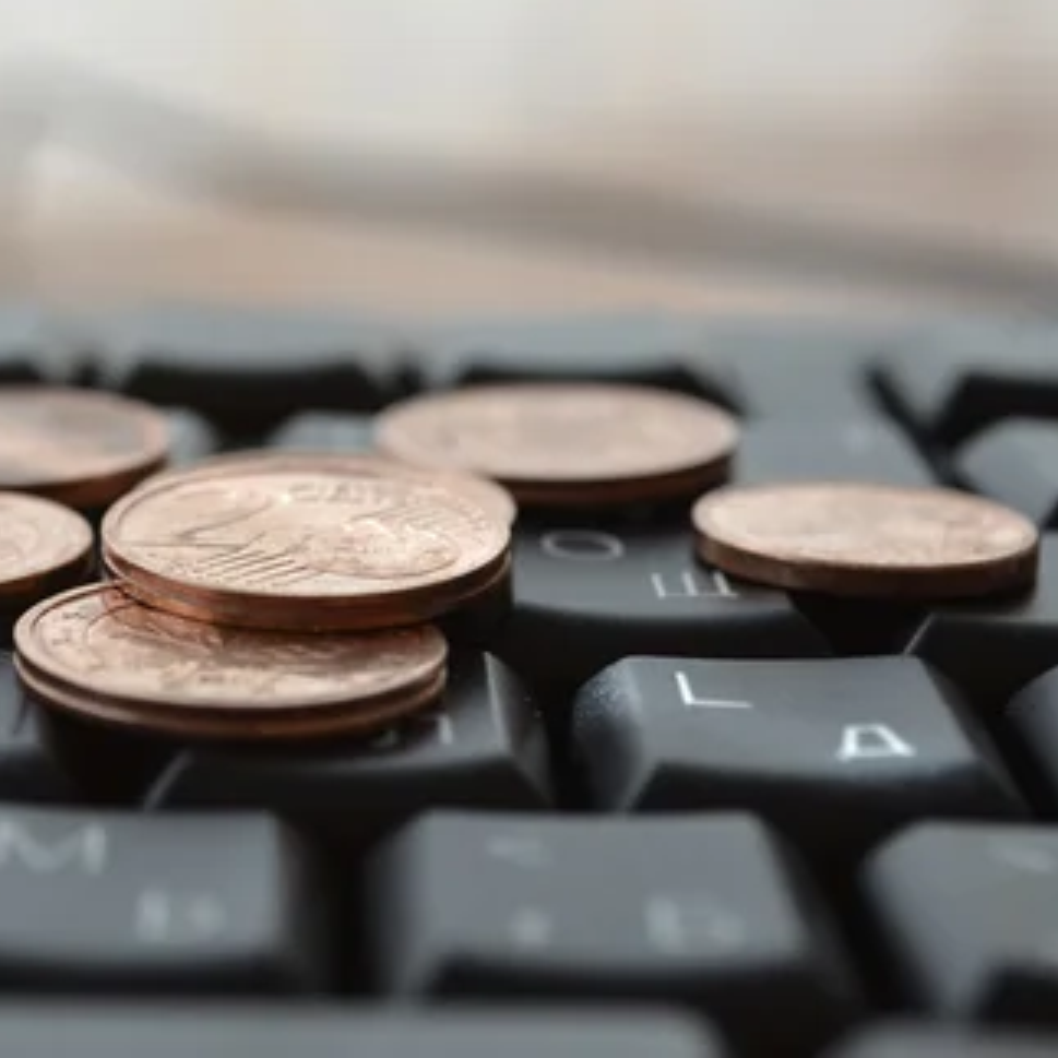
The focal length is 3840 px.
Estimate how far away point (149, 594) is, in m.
0.174
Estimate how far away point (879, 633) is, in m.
0.177
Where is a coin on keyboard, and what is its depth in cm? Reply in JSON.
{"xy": [221, 673], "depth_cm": 16.4}
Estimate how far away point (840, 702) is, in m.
0.161
